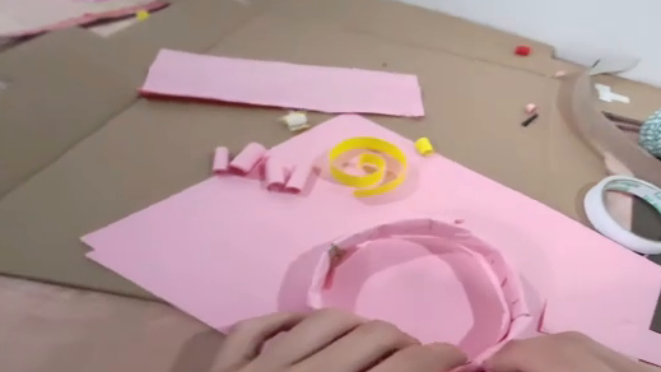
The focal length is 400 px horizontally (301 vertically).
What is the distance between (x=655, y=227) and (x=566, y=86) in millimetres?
232

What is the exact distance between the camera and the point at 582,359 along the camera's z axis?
125mm

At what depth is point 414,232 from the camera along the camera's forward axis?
9.47 inches

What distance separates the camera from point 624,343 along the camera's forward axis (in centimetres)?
19.3

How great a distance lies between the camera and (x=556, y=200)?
285 millimetres

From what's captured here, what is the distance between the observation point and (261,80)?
14.60 inches

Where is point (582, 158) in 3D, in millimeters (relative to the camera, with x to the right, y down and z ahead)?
(226, -37, 327)

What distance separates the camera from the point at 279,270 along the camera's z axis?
24.2cm

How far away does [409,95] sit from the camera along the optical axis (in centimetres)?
36.6

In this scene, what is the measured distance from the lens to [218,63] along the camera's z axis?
15.33 inches

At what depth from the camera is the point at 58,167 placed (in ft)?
0.998

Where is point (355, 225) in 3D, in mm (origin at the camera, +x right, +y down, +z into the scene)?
(17, 34, 262)

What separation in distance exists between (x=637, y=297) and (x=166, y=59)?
43.3 centimetres

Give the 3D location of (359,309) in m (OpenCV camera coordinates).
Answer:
(0.016, 0.092, 0.222)
